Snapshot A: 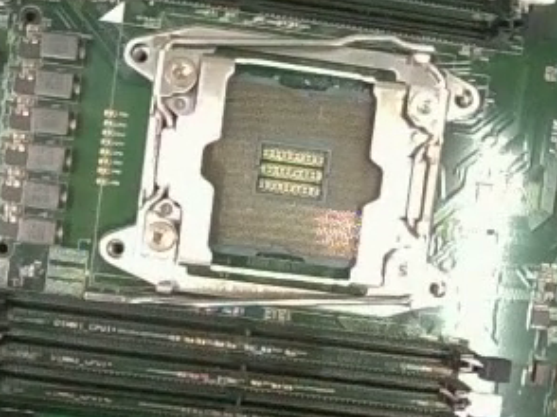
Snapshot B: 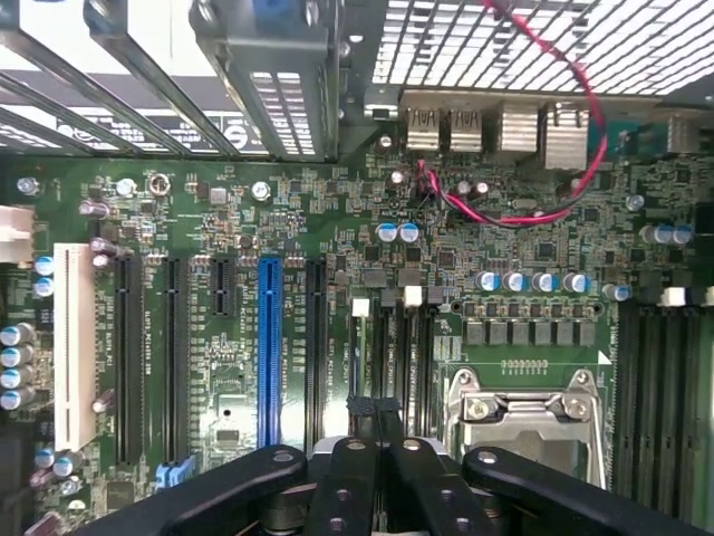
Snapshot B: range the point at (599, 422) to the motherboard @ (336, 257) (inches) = 5.7
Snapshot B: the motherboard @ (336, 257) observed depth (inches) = 7.7
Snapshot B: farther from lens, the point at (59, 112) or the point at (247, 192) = point at (247, 192)
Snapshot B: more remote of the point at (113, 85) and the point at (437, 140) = point at (437, 140)
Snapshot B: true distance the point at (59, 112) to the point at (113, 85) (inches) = 1.4
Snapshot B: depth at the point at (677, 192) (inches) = 8.0
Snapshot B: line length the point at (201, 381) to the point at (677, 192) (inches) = 9.3
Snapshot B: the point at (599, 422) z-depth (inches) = 8.0
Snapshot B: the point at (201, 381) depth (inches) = 7.7
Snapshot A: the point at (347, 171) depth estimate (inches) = 8.5
